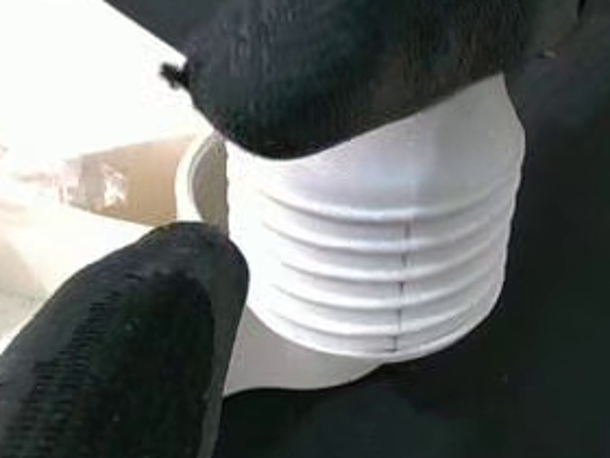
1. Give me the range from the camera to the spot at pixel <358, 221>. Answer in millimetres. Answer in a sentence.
The spot at pixel <358, 221> appears at a camera distance of 133 mm.
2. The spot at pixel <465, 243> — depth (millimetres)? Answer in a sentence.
The spot at pixel <465, 243> has a depth from the camera of 141 mm.
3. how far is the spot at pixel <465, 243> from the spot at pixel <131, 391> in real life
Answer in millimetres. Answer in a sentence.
In the real scene, the spot at pixel <131, 391> and the spot at pixel <465, 243> are separated by 75 mm, point to point.
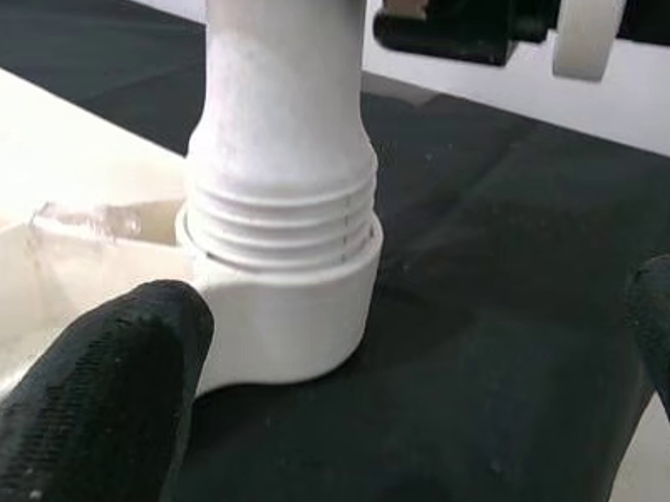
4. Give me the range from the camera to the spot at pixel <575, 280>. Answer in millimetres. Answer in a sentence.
The spot at pixel <575, 280> appears at a camera distance of 266 mm.
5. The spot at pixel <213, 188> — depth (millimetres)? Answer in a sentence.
The spot at pixel <213, 188> has a depth from the camera of 175 mm.
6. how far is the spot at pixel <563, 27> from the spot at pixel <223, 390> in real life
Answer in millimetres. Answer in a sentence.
In the real scene, the spot at pixel <223, 390> and the spot at pixel <563, 27> are separated by 140 mm, point to point.
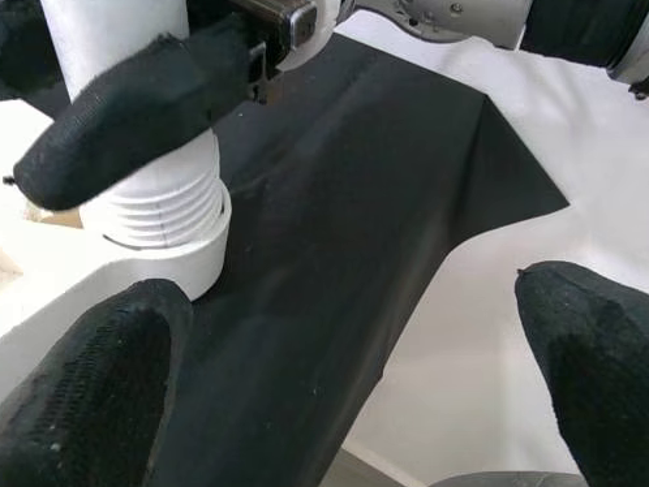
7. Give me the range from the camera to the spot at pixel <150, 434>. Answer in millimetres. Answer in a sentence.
The spot at pixel <150, 434> appears at a camera distance of 81 mm.
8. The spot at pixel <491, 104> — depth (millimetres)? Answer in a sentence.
The spot at pixel <491, 104> has a depth from the camera of 397 mm.
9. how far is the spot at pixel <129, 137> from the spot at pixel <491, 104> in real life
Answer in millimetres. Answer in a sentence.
In the real scene, the spot at pixel <491, 104> and the spot at pixel <129, 137> are separated by 340 mm, point to point.
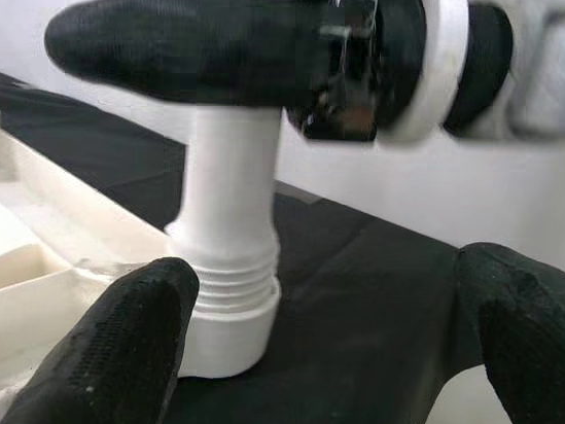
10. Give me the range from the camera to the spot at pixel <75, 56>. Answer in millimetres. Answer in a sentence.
The spot at pixel <75, 56> appears at a camera distance of 103 mm.
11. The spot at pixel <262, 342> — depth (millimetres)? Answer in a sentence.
The spot at pixel <262, 342> has a depth from the camera of 216 mm.
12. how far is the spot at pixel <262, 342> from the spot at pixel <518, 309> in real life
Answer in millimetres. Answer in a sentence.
In the real scene, the spot at pixel <518, 309> and the spot at pixel <262, 342> are separated by 161 mm, point to point.
